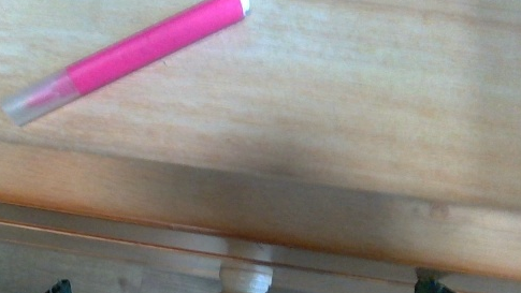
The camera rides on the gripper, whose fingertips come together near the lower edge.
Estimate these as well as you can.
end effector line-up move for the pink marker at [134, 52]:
Left by 4 cm, then up by 3 cm.
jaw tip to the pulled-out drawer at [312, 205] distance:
3 cm.
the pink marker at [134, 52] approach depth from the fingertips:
13 cm.
